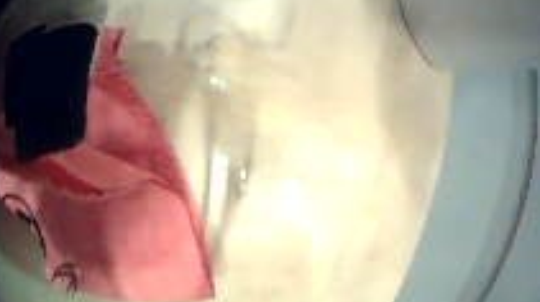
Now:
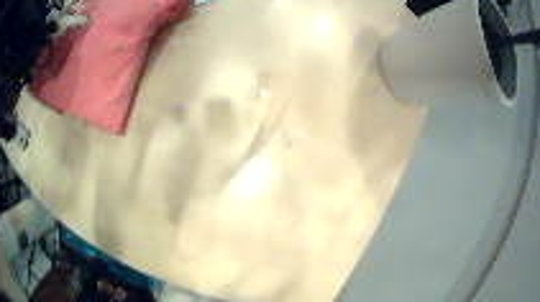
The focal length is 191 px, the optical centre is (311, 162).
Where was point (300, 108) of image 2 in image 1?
[305, 103]
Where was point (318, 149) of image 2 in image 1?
[349, 171]
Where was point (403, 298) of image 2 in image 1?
[429, 277]
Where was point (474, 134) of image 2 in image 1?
[468, 90]
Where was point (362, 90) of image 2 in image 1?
[390, 54]
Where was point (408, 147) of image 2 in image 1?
[443, 126]
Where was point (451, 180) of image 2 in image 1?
[454, 144]
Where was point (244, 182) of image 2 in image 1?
[237, 275]
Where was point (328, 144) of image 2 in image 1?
[362, 157]
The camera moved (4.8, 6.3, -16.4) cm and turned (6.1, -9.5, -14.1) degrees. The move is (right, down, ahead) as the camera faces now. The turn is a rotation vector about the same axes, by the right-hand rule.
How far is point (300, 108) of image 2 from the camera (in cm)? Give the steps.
Match in image 1: (305, 103)
Lens distortion: small
With the camera's turn undone = (305, 103) rotated by (-6.1, 9.5, 14.1) degrees = (348, 128)
Parallax in x = 348 - 300 = 48 px
Pixels from centre = 348 - 311 = 37 px
Depth = (focal length * move right - pixels from centre * move ahead) / parallax = (191 * 4.8 - 37 * (-16.4)) / 48 = (916.8 - (-606.8)) / 48 = 1523.6 / 48 = 31.7 cm
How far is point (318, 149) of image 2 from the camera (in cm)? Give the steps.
Match in image 1: (349, 171)
Lens distortion: small
With the camera's turn undone = (349, 171) rotated by (-6.1, 9.5, 14.1) degrees = (378, 206)
Parallax in x = 378 - 318 = 60 px
Pixels from centre = 378 - 311 = 67 px
Depth = (focal length * move right - pixels from centre * move ahead) / parallax = (191 * 4.8 - 67 * (-16.4)) / 60 = (916.8 - (-1098.8)) / 60 = 2015.6 / 60 = 33.6 cm
